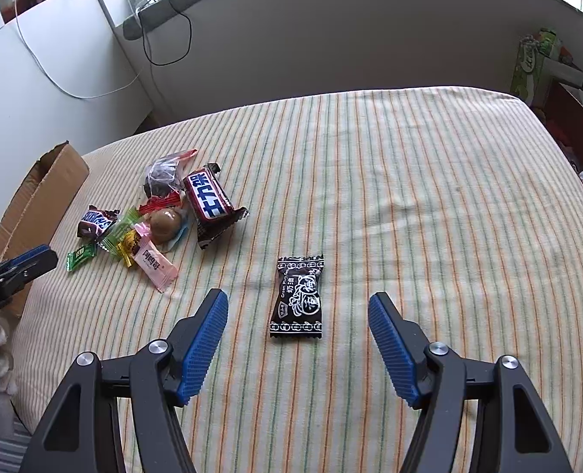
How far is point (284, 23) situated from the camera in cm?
46.7

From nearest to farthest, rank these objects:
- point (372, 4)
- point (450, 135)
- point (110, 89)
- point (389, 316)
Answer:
point (389, 316) < point (450, 135) < point (372, 4) < point (110, 89)

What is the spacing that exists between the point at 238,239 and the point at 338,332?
95 millimetres

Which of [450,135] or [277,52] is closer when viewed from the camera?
[450,135]

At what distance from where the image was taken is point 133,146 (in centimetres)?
31.2

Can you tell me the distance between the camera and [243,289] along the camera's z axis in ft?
0.540

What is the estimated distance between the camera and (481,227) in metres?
0.146

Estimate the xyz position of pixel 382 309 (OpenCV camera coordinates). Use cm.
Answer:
(3.6, 2.9, 9.9)

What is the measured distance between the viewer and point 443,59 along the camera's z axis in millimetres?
475

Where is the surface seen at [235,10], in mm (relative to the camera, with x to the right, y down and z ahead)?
(-135, -526, 443)

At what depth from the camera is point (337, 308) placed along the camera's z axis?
144mm

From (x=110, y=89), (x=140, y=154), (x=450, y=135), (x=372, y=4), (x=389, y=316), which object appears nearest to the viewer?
(x=389, y=316)

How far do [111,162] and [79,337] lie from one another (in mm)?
249

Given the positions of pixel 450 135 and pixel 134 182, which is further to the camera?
pixel 134 182

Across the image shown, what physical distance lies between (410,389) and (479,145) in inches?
8.41

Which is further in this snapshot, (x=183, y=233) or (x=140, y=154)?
(x=140, y=154)

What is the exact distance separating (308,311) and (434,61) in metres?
0.683

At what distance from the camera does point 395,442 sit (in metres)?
0.096

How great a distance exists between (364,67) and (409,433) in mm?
692

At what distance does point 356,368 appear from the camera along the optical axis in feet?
0.405

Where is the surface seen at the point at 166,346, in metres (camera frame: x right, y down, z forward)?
(-0.040, 0.036, 0.073)

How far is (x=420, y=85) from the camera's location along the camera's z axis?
1.816 ft

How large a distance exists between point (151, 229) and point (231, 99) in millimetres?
598
